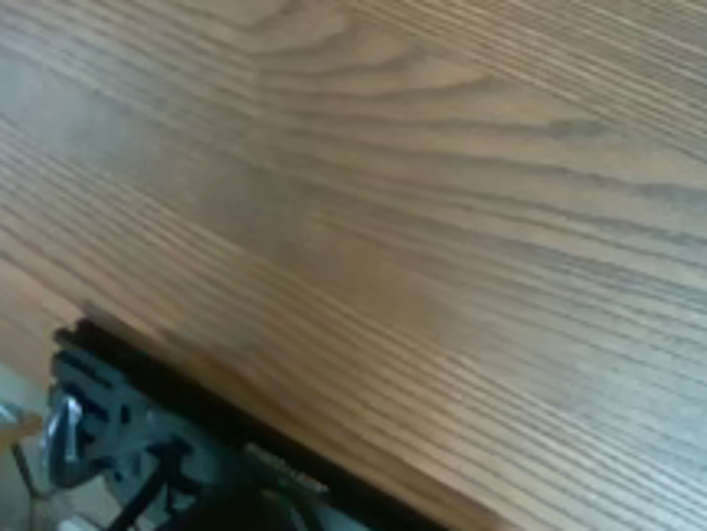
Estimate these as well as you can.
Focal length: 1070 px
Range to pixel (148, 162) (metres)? 0.520 metres
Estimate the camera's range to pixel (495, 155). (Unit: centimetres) 40.7 centimetres
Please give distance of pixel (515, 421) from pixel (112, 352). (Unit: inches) 8.7 inches
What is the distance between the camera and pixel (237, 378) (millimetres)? 532 millimetres
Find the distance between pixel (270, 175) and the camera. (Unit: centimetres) 47.9 centimetres
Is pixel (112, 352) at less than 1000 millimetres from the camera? yep
